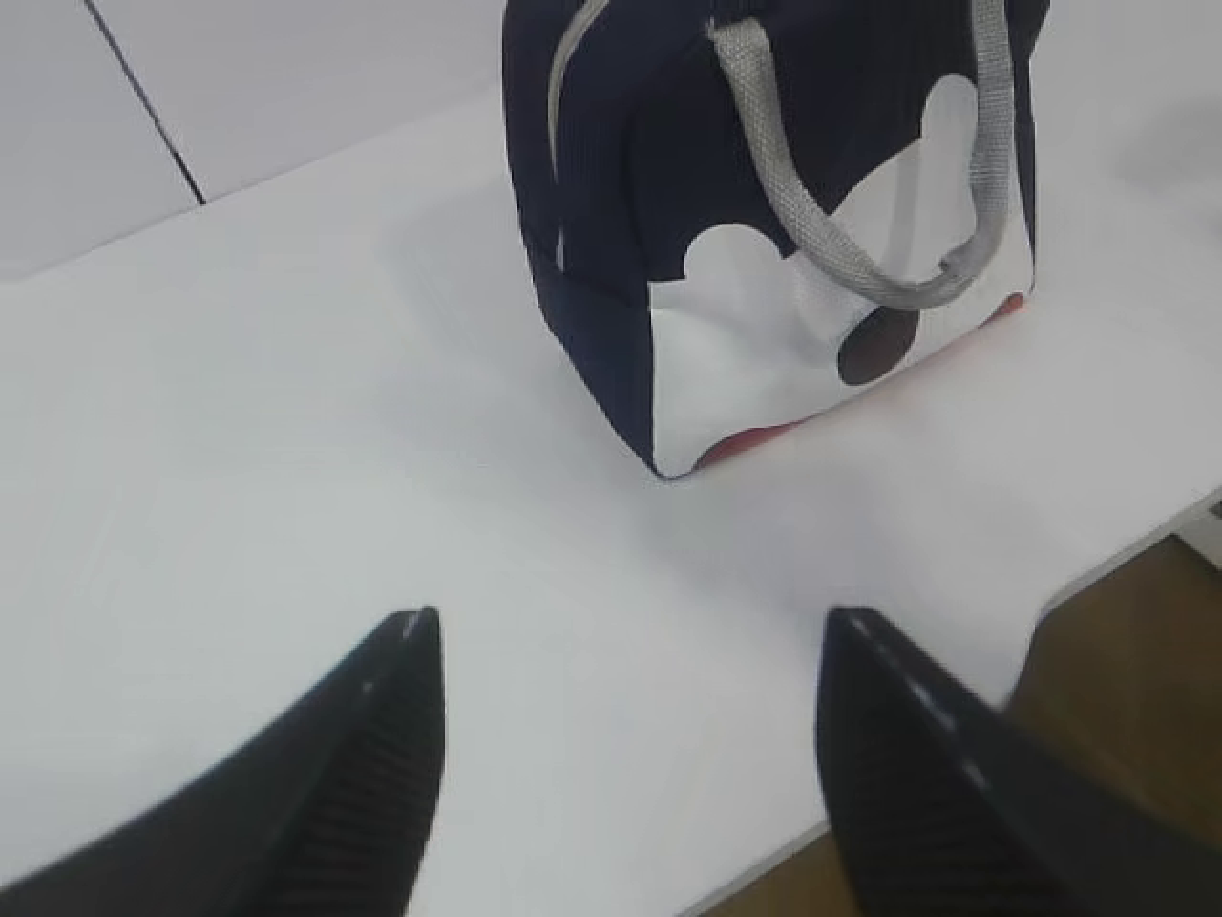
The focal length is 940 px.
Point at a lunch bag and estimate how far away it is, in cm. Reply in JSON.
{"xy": [762, 209], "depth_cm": 34.4}
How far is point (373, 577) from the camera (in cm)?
43.1
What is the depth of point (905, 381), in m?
0.463
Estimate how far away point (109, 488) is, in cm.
49.5
